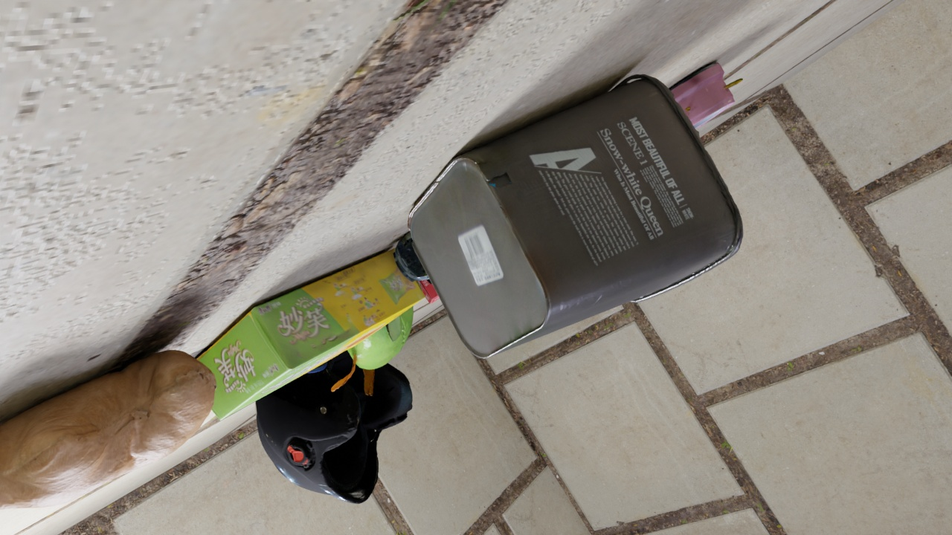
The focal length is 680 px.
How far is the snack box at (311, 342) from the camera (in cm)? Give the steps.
Opposite edges: (216, 381), (423, 293)
Actual span ≈ 24.3 cm
Span in pixels = √((423 − 216)² + (381 − 293)²) = 225 px
Depth = focal length × actual span ÷ span in pixels = 680 × 24.3 ÷ 225 = 73.4 cm
